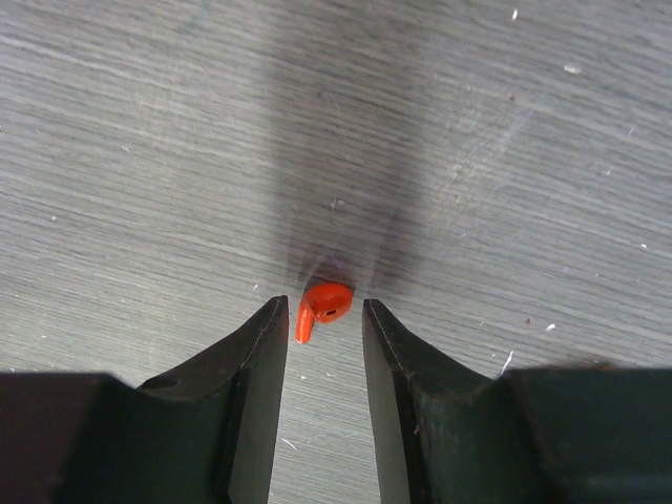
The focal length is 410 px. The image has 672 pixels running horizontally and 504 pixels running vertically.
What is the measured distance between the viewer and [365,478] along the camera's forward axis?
0.22 metres

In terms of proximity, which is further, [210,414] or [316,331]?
[316,331]

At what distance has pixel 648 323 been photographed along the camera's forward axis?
14.8 cm

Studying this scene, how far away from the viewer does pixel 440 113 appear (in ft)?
0.39

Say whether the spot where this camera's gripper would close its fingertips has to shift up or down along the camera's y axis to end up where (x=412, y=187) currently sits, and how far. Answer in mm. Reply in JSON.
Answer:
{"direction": "up", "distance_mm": 40}

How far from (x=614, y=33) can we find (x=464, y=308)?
0.307 ft

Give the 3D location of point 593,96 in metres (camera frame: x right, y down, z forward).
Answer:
(0.072, -0.044, 0.112)

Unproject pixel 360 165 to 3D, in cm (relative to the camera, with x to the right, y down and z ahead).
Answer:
(0.9, -2.9, 12.9)

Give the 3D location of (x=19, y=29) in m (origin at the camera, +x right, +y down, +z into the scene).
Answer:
(-0.091, -0.066, 0.120)

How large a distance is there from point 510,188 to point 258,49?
0.09 metres

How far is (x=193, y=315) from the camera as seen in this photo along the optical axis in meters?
0.17

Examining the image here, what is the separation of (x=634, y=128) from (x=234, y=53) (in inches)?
4.53

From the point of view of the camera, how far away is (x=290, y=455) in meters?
0.21

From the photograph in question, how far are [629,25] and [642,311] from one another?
0.314 ft

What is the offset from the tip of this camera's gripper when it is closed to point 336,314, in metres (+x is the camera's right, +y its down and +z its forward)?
(0.004, 0.004, 0.004)

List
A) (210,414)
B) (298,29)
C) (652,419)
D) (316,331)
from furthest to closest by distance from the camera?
(316,331)
(298,29)
(210,414)
(652,419)

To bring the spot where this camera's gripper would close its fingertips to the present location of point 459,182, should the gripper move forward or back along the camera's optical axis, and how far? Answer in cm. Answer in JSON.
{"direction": "back", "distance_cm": 2.1}

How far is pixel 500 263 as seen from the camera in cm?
14.2

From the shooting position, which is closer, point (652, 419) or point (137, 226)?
point (652, 419)

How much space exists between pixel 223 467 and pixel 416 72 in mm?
106

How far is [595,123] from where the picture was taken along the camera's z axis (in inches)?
4.54

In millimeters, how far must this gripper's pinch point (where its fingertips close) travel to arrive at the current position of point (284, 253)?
24

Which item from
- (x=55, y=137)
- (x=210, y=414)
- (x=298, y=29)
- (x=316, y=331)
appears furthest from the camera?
(x=316, y=331)

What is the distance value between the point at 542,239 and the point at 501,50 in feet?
0.20

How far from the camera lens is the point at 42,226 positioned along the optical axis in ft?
0.51

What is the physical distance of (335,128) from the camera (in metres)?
0.12

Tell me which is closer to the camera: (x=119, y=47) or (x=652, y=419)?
(x=652, y=419)
